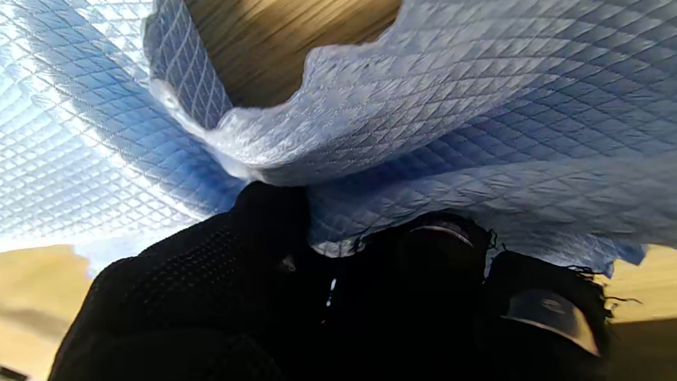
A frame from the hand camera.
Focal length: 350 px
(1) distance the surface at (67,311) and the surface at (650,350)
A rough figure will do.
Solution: 36 cm
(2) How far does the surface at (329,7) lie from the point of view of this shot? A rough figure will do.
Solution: 8 cm
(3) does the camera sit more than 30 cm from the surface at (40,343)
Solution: yes
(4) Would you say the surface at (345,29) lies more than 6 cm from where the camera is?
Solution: yes
